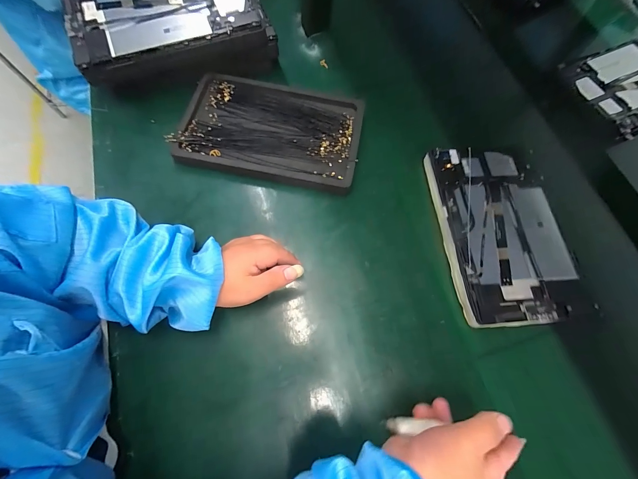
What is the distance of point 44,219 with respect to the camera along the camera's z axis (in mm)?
248

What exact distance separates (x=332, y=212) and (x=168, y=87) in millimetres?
310

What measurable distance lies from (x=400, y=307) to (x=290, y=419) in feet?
0.565

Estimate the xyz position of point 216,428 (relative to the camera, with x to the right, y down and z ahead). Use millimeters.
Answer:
(-104, 192, 293)

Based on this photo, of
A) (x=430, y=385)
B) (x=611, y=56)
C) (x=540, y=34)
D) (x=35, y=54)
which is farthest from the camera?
(x=540, y=34)

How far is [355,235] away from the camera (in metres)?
0.373

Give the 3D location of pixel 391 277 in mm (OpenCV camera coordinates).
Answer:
(90, 47, 357)

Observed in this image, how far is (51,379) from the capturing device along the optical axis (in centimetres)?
20.9

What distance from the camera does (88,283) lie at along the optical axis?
0.259m

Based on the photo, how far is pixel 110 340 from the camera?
31.9 cm

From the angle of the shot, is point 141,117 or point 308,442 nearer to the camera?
point 308,442

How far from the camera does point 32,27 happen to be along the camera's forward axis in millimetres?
578

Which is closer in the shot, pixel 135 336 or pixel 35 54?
pixel 135 336

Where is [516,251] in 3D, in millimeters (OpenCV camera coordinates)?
(248, 14, 362)

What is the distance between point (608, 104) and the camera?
0.463 meters

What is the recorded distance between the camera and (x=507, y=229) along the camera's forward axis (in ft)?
1.222

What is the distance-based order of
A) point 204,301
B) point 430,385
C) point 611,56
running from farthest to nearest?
point 611,56 > point 430,385 > point 204,301

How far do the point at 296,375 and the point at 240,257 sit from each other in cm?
14.3

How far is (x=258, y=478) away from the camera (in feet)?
0.898

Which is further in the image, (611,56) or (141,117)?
(611,56)

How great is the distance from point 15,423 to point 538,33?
1148 mm

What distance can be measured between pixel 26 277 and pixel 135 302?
0.079 m

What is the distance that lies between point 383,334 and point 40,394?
30.1 centimetres
